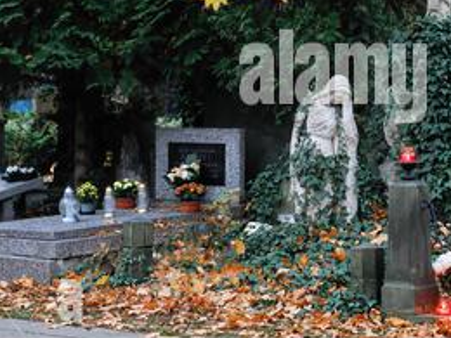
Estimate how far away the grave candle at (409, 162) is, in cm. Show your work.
Edge pixels: (407, 145), (407, 180)
Physical size ≈ 29.7 cm
Size in pixels = 180 − 145 = 35 px
Focal length ≈ 1040 px
Depth = focal length × physical size / size in pixels = 1040 × 29.7 / 35 = 882.5 cm
